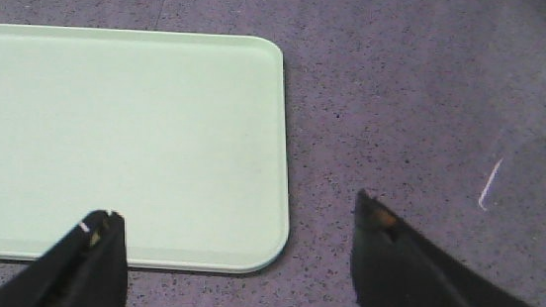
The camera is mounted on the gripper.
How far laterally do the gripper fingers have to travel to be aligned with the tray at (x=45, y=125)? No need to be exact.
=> Left 16 cm.
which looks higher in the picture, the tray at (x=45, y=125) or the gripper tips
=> The tray at (x=45, y=125).
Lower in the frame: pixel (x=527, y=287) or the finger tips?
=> Pixel (x=527, y=287).
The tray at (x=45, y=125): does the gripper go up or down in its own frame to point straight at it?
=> Down.
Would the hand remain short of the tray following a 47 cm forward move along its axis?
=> Nope.
